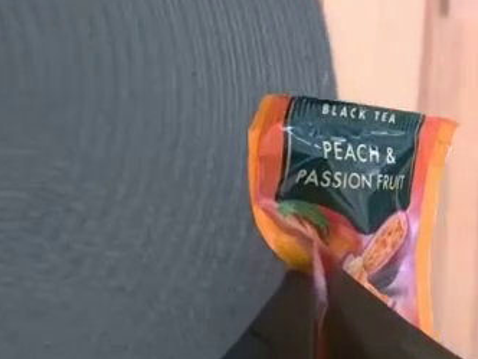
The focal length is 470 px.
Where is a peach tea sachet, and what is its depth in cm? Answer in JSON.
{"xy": [352, 196], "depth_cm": 11.6}
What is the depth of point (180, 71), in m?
0.16
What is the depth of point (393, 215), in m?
0.12
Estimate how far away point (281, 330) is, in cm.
7.3
